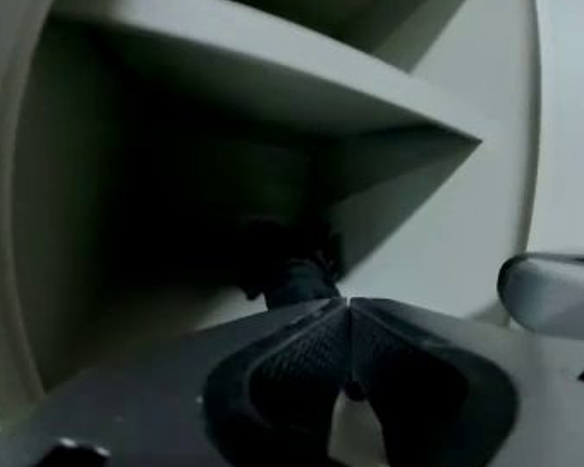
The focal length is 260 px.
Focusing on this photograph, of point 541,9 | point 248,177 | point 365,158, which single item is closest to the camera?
point 541,9

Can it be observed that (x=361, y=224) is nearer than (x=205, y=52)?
No

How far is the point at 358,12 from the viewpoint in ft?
1.064

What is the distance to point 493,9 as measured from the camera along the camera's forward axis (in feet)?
0.394

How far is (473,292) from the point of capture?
17.3 cm

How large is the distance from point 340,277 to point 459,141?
0.247 m

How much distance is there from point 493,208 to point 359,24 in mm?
366

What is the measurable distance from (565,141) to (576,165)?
0.018 metres

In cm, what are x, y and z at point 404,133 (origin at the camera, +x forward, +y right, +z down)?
(24.1, 11.8, -10.5)

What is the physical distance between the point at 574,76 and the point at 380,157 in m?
0.212

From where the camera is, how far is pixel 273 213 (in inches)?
18.02

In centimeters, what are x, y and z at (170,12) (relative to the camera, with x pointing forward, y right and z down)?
(8.0, -5.4, -8.5)

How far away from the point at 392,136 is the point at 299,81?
0.579ft

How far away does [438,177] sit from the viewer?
20.3 centimetres

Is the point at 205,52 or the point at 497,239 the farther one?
the point at 497,239

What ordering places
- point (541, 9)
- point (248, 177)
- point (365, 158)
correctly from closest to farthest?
point (541, 9) → point (365, 158) → point (248, 177)

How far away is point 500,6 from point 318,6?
12.71 inches

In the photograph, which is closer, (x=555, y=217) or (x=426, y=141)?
(x=555, y=217)

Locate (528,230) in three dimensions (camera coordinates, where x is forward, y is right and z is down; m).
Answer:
(0.128, 0.152, 0.006)

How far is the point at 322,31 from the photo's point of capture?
1.306 ft

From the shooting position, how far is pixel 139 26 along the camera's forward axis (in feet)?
0.260

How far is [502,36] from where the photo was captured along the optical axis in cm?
12.1

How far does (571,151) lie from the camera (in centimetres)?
10.2
